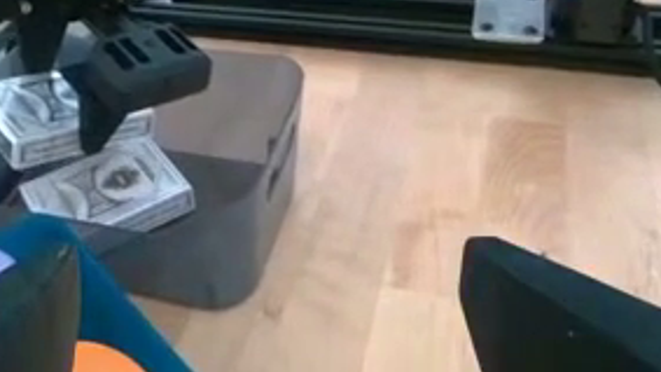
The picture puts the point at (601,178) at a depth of 49.4 centimetres.
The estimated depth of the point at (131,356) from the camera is 32.2 centimetres.
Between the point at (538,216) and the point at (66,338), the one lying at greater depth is the point at (538,216).
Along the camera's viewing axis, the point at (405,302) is 42.0 centimetres out.
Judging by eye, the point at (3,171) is 44.4 centimetres from the camera.
